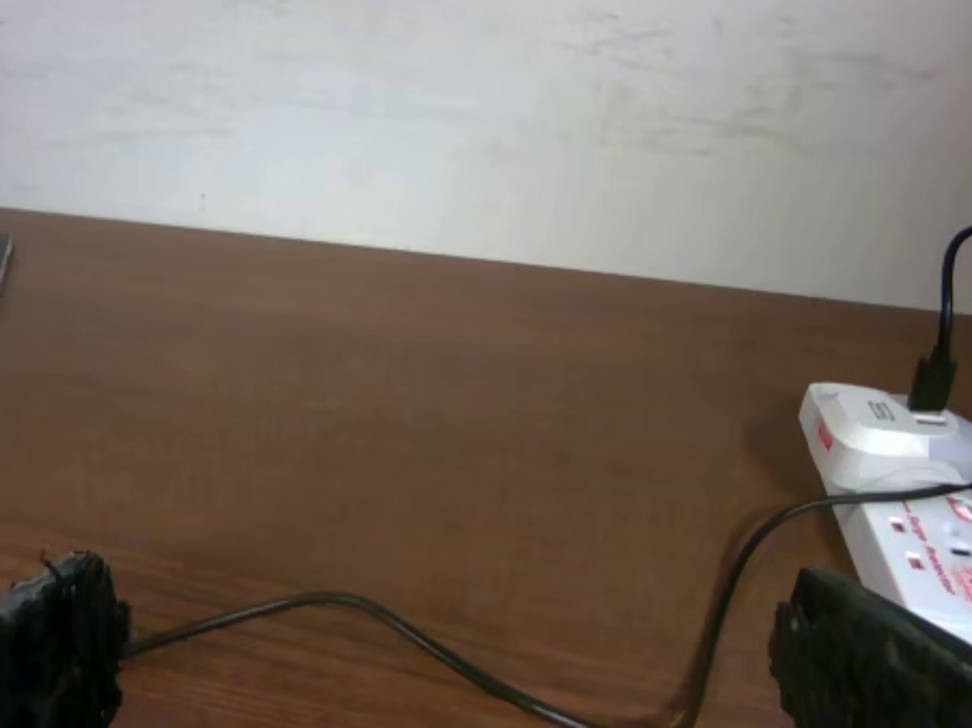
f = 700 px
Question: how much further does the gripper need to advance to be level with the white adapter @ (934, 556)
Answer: 0.164 m

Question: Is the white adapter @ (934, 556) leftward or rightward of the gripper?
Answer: right

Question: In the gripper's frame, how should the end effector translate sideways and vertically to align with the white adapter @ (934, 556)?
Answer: right 0.206 m, down 0.140 m

